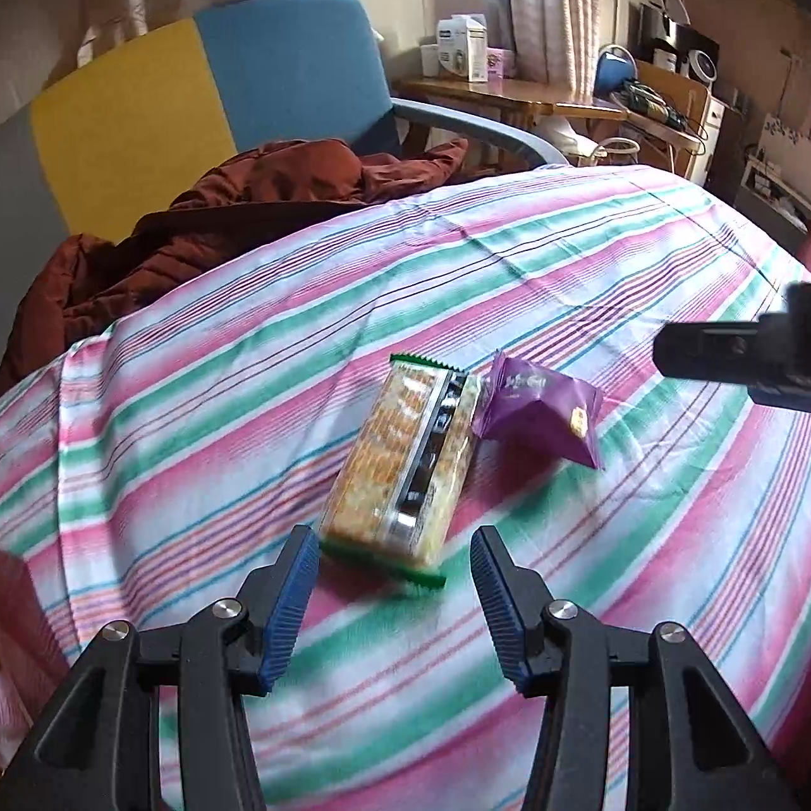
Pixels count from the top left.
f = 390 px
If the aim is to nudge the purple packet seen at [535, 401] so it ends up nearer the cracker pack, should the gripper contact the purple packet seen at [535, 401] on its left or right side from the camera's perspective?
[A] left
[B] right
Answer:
B
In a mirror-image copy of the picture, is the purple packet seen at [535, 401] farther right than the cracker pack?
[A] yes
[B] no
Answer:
B
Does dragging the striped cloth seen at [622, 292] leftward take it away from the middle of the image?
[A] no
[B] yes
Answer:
A
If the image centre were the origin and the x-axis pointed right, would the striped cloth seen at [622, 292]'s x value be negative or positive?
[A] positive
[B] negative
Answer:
A
